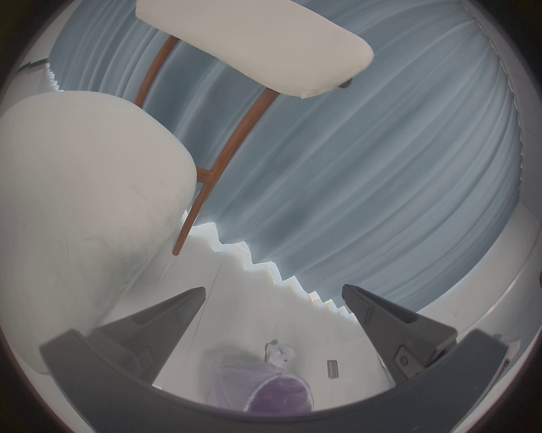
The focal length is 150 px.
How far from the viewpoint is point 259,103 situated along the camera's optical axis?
23.0cm

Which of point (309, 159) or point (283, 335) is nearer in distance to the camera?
point (309, 159)

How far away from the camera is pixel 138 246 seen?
10.0 centimetres

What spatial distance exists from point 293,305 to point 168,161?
35.10 inches

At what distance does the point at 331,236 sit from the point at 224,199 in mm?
528

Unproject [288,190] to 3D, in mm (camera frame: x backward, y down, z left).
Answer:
(-563, -102, -68)

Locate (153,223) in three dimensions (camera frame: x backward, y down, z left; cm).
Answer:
(-12.0, 0.7, 11.6)

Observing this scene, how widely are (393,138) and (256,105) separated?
501 mm

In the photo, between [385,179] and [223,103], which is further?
[385,179]

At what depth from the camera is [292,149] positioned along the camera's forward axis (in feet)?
1.552

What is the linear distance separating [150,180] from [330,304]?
1.324 m

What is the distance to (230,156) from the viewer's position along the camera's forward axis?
0.974ft

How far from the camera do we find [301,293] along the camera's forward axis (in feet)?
2.922

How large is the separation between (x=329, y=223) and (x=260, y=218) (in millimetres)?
330

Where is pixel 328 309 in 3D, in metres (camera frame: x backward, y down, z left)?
(-0.963, 0.709, -0.442)

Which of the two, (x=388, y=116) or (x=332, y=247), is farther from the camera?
(x=332, y=247)

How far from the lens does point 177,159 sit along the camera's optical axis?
199 mm

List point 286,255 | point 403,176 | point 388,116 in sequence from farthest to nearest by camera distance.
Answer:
point 286,255 → point 403,176 → point 388,116

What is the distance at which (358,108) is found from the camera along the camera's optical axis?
33.6 cm

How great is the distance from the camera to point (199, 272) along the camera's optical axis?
542mm

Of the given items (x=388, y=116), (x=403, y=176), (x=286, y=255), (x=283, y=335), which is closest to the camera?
(x=388, y=116)

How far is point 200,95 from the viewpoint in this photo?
1.186 feet

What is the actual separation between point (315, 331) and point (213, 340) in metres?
0.632
